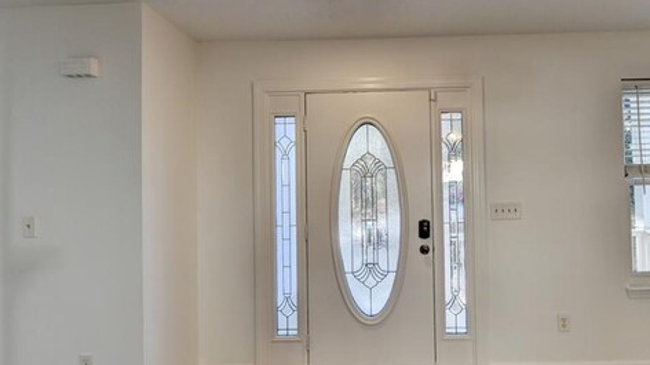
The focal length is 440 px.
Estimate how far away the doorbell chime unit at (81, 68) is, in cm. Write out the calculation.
Edges: (60, 67), (99, 67)
Physical size ≈ 22.0 cm
Apparent size = 99 - 60 = 39 px
Depth = focal length · physical size / apparent size = 440 · 22.0 / 39 = 248.2 cm
